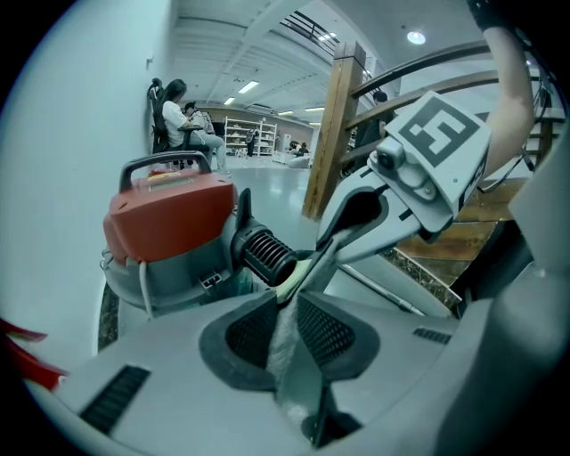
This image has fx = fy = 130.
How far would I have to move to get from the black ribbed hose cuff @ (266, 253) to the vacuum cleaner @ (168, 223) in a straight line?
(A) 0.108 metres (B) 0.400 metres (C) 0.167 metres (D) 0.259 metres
A
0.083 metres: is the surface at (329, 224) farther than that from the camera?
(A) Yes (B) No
A
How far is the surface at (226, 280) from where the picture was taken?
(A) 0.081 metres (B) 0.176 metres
B
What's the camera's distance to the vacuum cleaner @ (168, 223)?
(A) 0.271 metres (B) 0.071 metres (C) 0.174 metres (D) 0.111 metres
D
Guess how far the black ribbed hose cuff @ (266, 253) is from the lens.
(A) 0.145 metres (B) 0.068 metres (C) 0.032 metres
A
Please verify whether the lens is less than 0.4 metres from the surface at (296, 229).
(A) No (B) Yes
A
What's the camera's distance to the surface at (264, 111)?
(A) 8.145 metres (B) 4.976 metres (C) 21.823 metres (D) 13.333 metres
B
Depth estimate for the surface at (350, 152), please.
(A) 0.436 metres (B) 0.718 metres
B
